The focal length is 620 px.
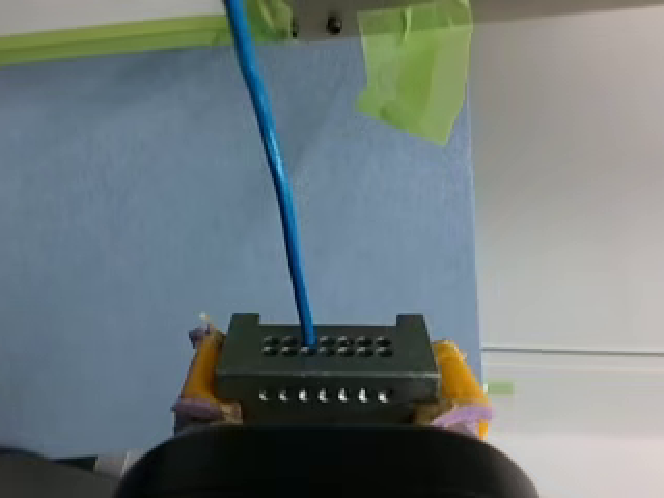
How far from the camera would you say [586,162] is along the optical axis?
2.102 ft

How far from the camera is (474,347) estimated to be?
2.389ft

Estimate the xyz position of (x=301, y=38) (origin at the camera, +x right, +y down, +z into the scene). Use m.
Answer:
(-0.020, -0.142, 0.426)

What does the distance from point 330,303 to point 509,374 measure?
26.3 cm

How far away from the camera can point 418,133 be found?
396mm

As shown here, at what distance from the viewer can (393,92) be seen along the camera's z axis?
16.86 inches

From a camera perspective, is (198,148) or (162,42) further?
(198,148)

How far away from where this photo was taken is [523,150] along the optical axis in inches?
24.89

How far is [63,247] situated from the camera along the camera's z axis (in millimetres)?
656

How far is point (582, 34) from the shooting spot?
52.9 cm

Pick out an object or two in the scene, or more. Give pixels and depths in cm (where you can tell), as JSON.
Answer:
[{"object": "blue mat", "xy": [67, 258], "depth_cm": 66.2}, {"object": "blue cable", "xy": [279, 175]}]

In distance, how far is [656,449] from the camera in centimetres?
90.8

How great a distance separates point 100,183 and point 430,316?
379 millimetres

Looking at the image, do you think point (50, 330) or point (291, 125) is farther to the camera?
point (50, 330)

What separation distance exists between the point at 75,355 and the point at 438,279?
432 millimetres

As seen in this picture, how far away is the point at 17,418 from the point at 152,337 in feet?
0.748

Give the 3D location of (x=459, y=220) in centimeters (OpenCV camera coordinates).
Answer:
(13.0, -2.8, 63.9)

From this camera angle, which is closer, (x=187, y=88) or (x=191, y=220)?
(x=187, y=88)
